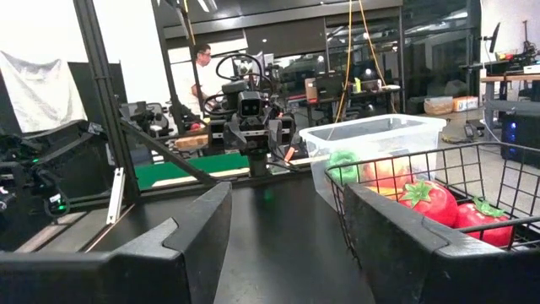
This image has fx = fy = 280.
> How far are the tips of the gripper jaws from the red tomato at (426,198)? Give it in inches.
12.1 in
